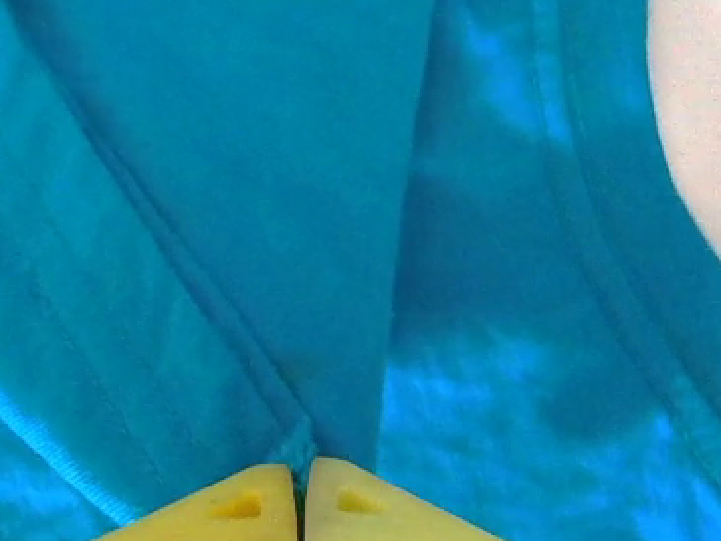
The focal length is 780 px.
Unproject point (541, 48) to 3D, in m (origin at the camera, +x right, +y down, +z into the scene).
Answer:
(0.033, -0.041, 0.144)

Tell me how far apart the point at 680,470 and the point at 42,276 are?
0.391ft

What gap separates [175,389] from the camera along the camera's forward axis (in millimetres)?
135

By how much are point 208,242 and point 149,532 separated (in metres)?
0.074

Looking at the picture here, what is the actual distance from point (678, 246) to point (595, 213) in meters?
0.016

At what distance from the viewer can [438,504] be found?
0.473 feet

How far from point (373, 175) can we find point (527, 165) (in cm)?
2.8

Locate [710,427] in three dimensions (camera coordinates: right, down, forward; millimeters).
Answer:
(61, 27, 143)

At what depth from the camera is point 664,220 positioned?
146 mm

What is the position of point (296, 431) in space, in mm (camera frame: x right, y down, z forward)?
(-11, 28, 136)

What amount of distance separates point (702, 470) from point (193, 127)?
0.110 meters

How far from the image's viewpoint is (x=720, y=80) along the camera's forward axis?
149mm

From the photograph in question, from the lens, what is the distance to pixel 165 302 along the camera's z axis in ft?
0.454

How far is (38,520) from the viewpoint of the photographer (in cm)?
15.1

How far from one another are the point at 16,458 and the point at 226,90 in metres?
0.084

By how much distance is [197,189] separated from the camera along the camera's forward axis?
0.469 ft

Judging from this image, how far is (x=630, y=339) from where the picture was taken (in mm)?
144

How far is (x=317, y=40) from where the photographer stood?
0.143 m
